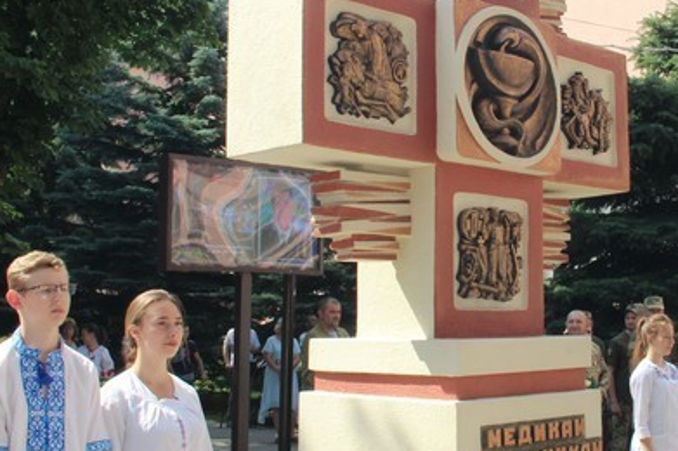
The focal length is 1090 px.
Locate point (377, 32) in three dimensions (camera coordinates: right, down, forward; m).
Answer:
(0.19, -0.93, 5.33)

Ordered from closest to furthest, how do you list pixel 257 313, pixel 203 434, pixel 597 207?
pixel 203 434 < pixel 597 207 < pixel 257 313

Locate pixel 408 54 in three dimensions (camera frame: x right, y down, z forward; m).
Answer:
(0.35, -0.85, 5.47)

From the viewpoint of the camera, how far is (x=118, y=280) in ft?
71.7

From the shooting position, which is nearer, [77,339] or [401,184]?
[401,184]

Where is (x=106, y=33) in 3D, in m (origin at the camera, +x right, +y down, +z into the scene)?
(-3.25, -2.71, 16.09)

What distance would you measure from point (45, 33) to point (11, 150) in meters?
1.60

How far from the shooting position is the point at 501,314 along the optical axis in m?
5.74

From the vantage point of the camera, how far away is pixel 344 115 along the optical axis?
16.9 ft

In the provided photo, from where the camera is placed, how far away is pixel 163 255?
9.47 metres

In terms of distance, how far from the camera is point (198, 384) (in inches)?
846

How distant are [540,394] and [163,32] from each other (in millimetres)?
12813

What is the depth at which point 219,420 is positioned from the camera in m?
20.2

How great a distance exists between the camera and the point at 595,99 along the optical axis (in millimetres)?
6453

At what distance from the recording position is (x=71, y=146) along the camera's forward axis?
23780 millimetres

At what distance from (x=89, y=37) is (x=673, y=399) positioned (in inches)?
428

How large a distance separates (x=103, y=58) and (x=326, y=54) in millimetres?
11562

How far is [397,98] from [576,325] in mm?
5489

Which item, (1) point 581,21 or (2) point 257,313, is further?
(1) point 581,21

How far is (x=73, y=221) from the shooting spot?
26.0m

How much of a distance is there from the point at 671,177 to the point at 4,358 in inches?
510

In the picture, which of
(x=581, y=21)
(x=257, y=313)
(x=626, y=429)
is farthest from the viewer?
(x=581, y=21)

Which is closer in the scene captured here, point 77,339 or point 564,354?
point 564,354
